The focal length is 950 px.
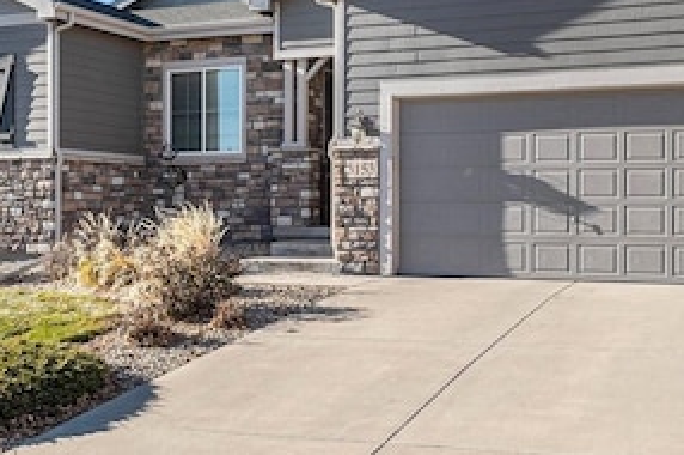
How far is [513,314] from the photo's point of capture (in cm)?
974

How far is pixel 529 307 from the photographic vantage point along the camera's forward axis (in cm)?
1006

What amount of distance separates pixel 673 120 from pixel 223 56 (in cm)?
851

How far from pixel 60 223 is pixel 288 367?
8.87m

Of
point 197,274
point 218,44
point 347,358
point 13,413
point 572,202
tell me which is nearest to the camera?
point 13,413

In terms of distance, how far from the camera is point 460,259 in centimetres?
1241

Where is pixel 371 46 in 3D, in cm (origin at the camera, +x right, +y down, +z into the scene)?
(41, -246, 1278)

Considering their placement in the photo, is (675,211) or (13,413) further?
(675,211)

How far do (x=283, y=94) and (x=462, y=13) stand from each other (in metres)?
4.86

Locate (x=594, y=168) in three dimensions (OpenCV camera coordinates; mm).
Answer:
(3133, -732, 11682)

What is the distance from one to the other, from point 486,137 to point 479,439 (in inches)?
263

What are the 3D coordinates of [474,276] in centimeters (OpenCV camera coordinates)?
(172, 63, 1230)

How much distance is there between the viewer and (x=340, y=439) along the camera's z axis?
632cm

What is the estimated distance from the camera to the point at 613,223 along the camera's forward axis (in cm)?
1157

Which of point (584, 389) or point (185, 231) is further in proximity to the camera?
point (185, 231)

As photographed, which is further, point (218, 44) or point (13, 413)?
point (218, 44)

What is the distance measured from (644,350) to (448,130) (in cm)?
512

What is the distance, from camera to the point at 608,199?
11.6 metres

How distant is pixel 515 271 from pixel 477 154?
1.60m

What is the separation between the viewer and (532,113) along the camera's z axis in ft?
39.4

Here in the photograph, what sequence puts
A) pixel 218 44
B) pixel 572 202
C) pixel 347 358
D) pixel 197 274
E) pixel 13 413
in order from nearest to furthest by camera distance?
pixel 13 413
pixel 347 358
pixel 197 274
pixel 572 202
pixel 218 44

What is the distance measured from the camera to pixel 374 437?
6.33 metres

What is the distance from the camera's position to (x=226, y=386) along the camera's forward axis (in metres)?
7.66
